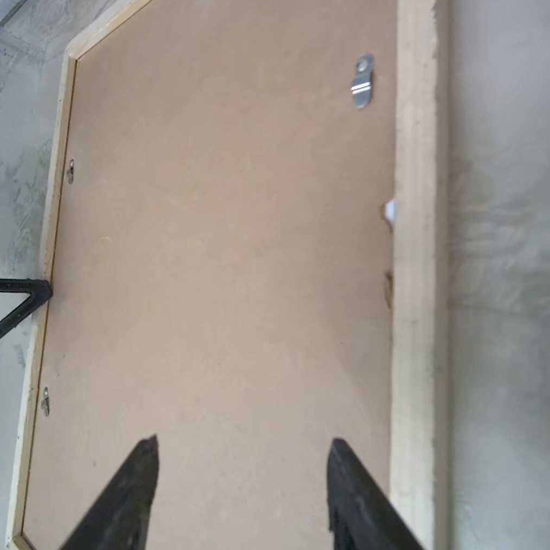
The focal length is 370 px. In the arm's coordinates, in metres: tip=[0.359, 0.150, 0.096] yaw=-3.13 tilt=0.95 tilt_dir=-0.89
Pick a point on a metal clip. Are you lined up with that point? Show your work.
Metal clip: pixel (364, 65)
Spot straight below the gripper: (358, 420)
Offset right in the image: about 0.017 m
Offset up in the image: about 0.147 m
Image right, in the arm's axes = (cos(yaw), sin(yaw)) = (cos(-3.13), sin(-3.13)) = (-1.000, -0.012)
Image up, in the arm's axes = (-sin(yaw), cos(yaw)) = (0.012, -1.000)
Move = offset right * image right + offset up * image up = 0.017 * (-1.000, -0.012) + 0.147 * (0.012, -1.000) = (-0.015, -0.147) m
New position = tip + move = (0.359, 0.150) + (-0.015, -0.147) = (0.344, 0.003) m
Distance to move = sqrt((-0.015)^2 + (-0.147)^2) = 0.148 m
Lined up (within 0.02 m)? 0.148 >= 0.02, so no
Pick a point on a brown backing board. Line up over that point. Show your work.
Brown backing board: pixel (220, 329)
Spot straight below the gripper: (358, 420)
Offset right in the image: about -0.077 m
Offset up in the image: about 0.037 m
Image right, in the arm's axes = (cos(yaw), sin(yaw)) = (cos(-3.13), sin(-3.13)) = (-1.000, -0.012)
Image up, in the arm's axes = (-sin(yaw), cos(yaw)) = (0.012, -1.000)
Move = offset right * image right + offset up * image up = -0.077 * (-1.000, -0.012) + 0.037 * (0.012, -1.000) = (0.077, -0.036) m
New position = tip + move = (0.359, 0.150) + (0.077, -0.036) = (0.436, 0.114) m
Distance to move = sqrt(0.077^2 + (-0.036)^2) = 0.085 m
Lined up before the move (within 0.02 m)? 0.085 >= 0.02, so no
